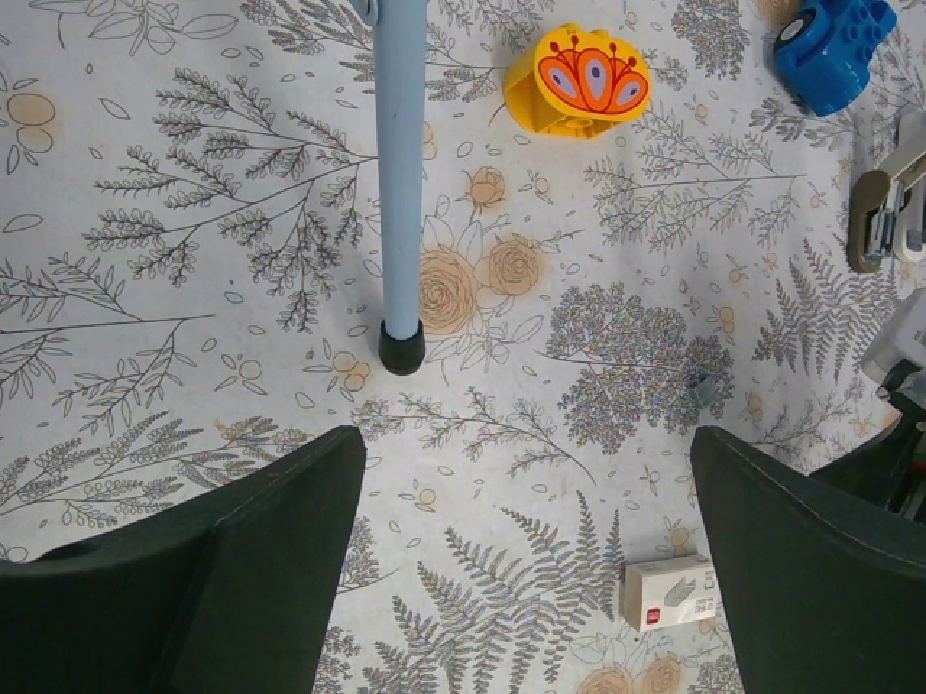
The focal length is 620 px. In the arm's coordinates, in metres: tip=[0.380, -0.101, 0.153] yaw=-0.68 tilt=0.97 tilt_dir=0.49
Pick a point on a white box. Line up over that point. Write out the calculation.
White box: at (670, 589)
Spot straight below the gripper: (377, 394)
Offset right in the image ≈ 0.154 m
Offset up in the image ≈ -0.109 m
Image right, in the arm's axes = (cos(yaw), sin(yaw)) = (cos(-0.68), sin(-0.68)) = (0.778, -0.629)
Image up, in the arm's axes = (-sin(yaw), cos(yaw)) = (0.629, 0.778)
Move = offset right × image right + offset up × image up = 0.154 × (0.778, -0.629) + (-0.109) × (0.629, 0.778) = (0.051, -0.182) m
Target = tip + move = (0.380, -0.101) + (0.051, -0.182) = (0.431, -0.283) m
Length of the move = √(0.051² + (-0.182)²) = 0.189 m
Lined up to begin with (within 0.02 m)? 0.189 ≥ 0.02, so no
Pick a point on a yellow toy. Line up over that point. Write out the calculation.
Yellow toy: at (576, 83)
Spot straight below the gripper: (377, 394)
Offset right in the image ≈ 0.081 m
Offset up in the image ≈ 0.140 m
Image right, in the arm's axes = (cos(yaw), sin(yaw)) = (cos(-0.68), sin(-0.68)) = (0.778, -0.629)
Image up, in the arm's axes = (-sin(yaw), cos(yaw)) = (0.629, 0.778)
Move = offset right × image right + offset up × image up = 0.081 × (0.778, -0.629) + 0.140 × (0.629, 0.778) = (0.151, 0.058) m
Target = tip + move = (0.380, -0.101) + (0.151, 0.058) = (0.531, -0.043) m
Length of the move = √(0.151² + 0.058²) = 0.162 m
Lined up to begin with (within 0.02 m)? 0.162 ≥ 0.02, so no
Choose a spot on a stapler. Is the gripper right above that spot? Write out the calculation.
Stapler: at (922, 195)
Spot straight below the gripper: (377, 394)
Offset right in the image ≈ 0.361 m
Offset up in the image ≈ 0.125 m
Image right, in the arm's axes = (cos(yaw), sin(yaw)) = (cos(-0.68), sin(-0.68)) = (0.778, -0.629)
Image up, in the arm's axes = (-sin(yaw), cos(yaw)) = (0.629, 0.778)
Move = offset right × image right + offset up × image up = 0.361 × (0.778, -0.629) + 0.125 × (0.629, 0.778) = (0.359, -0.130) m
Target = tip + move = (0.380, -0.101) + (0.359, -0.130) = (0.739, -0.231) m
Length of the move = √(0.359² + (-0.130)²) = 0.382 m
Lined up (within 0.02 m)? 0.382 ≥ 0.02, so no
